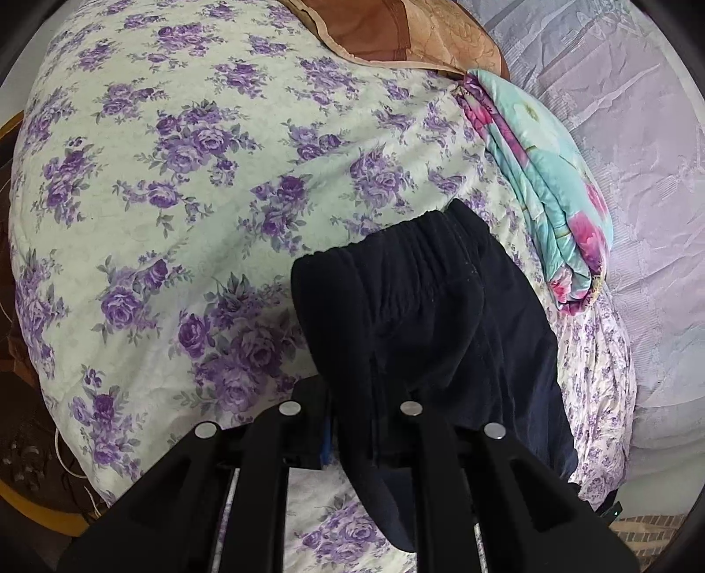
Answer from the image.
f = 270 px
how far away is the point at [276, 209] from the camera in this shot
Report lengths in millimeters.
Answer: 152 millimeters
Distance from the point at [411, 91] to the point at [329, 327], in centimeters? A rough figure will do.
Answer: 32 centimeters
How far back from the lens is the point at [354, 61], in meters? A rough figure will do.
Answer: 0.23 meters
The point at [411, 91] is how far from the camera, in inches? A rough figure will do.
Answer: 11 inches
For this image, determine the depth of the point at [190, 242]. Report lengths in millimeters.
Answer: 119 millimeters
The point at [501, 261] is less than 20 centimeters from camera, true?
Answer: no
